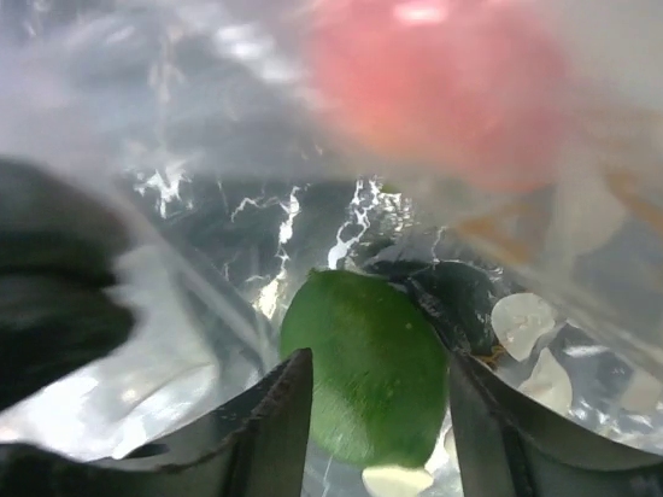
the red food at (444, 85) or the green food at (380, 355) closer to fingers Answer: the green food
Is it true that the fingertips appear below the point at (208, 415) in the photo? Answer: no
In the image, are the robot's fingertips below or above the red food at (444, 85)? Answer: below
